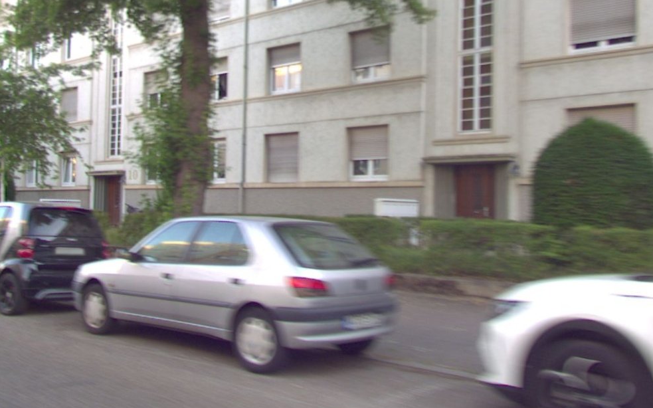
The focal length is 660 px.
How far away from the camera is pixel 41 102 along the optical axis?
18.6 meters

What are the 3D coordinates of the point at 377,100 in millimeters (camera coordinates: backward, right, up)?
(-20464, 1551, 3084)

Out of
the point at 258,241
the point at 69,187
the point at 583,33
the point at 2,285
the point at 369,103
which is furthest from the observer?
the point at 69,187

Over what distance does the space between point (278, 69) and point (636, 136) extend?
14754 millimetres

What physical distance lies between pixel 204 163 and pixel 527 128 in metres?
8.85

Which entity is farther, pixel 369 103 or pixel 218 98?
pixel 369 103

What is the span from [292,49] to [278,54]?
72cm

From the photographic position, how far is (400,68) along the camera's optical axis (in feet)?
65.7

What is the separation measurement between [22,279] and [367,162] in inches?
561

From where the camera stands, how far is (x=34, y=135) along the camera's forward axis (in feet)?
63.8

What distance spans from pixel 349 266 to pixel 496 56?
13.9m

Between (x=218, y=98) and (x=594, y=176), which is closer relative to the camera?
(x=594, y=176)

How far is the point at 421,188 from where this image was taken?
1955 centimetres

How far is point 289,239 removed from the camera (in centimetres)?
605

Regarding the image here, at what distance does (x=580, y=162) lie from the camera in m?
11.0

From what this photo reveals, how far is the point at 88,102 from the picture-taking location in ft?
99.2

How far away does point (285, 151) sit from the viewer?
2297 centimetres

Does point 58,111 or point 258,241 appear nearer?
point 258,241

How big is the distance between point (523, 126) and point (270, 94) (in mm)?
9350

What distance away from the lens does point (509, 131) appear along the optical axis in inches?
713

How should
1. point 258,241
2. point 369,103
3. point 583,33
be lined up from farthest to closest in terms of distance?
point 369,103 > point 583,33 > point 258,241

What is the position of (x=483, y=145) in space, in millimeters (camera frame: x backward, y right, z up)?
(-18518, 4291, 1575)

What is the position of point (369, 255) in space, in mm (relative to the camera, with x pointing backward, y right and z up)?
(-6586, 412, -489)
